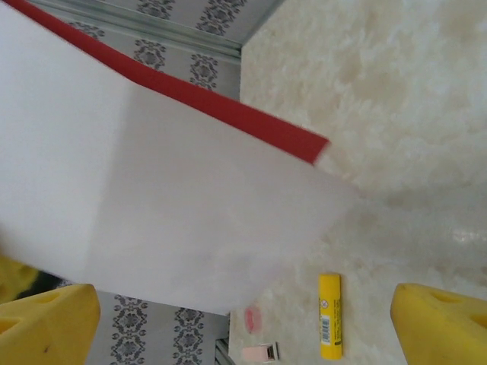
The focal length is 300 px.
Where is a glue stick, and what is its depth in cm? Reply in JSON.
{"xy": [331, 315], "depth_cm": 34.8}
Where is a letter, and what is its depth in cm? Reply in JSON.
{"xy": [153, 198], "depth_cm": 11.9}
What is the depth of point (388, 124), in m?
0.320
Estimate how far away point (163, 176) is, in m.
0.114
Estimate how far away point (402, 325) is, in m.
0.089
